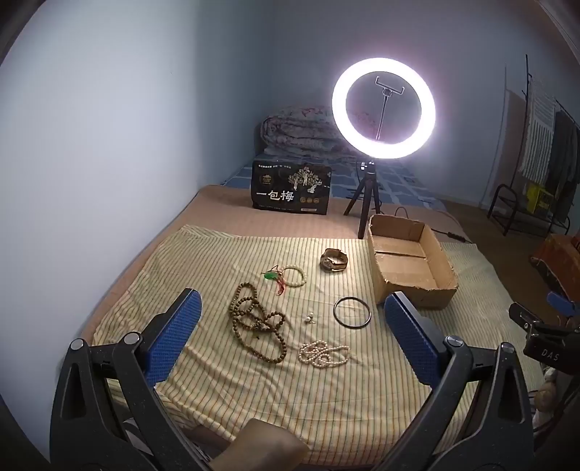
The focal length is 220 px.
In camera coordinates, pixel (419, 359) has a depth of 64 mm.
Pixel (258, 228) appears at a camera distance of 585 mm.
In camera coordinates, pixel (388, 334) has a depth of 319 mm.
From the viewpoint, pixel (155, 272) is farther than pixel (317, 351) by approximately 110 mm.
